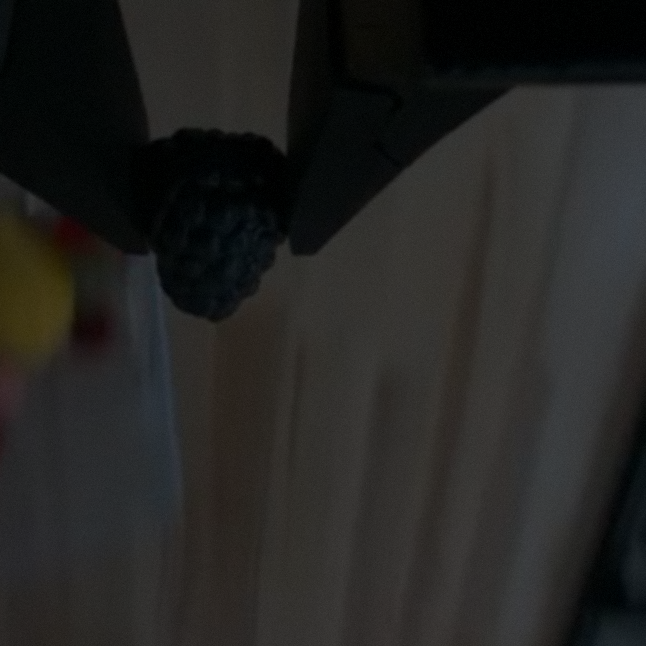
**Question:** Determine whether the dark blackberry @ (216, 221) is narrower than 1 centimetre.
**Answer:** nope

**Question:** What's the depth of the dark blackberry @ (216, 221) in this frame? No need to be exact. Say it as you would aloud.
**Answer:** nine centimetres

